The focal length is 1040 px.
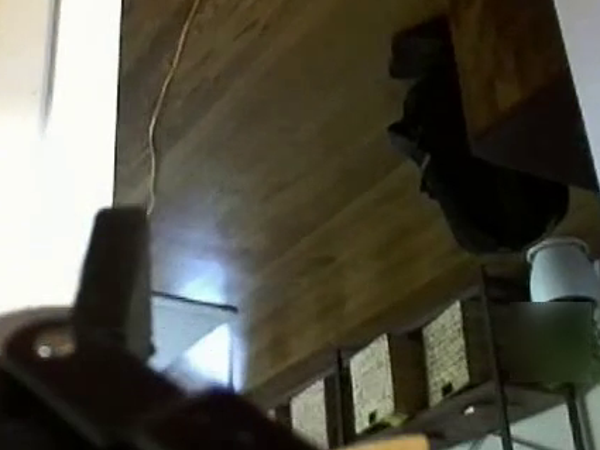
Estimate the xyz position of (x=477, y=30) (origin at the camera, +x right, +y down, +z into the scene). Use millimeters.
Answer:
(367, -406, 2150)

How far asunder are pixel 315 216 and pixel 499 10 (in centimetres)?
144.7

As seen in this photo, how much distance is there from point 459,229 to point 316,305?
1607mm

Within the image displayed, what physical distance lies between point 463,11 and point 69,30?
4.388ft

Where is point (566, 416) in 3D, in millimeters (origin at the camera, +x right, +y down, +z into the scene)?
(904, 649, 3638)

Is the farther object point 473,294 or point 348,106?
point 473,294

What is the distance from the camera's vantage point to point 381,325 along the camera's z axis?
4.331 m

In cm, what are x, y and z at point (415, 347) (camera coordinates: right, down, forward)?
(44.6, 47.4, 410.5)

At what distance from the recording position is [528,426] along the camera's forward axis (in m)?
3.770

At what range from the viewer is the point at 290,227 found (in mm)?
3488

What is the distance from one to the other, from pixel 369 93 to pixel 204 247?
1040 millimetres

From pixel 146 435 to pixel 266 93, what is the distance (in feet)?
8.830

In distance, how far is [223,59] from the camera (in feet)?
8.518

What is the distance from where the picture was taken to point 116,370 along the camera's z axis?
0.111m

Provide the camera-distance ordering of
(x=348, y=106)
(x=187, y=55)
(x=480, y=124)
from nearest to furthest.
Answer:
(x=480, y=124) < (x=187, y=55) < (x=348, y=106)

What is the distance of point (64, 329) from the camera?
116mm

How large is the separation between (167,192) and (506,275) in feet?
4.417

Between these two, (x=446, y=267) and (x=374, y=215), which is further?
(x=446, y=267)

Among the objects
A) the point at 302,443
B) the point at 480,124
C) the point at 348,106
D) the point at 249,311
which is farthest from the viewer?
the point at 249,311

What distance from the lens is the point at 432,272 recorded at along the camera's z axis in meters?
3.892

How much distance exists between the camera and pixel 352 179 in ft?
10.535

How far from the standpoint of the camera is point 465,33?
2.192 meters

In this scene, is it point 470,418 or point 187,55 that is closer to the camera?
point 187,55
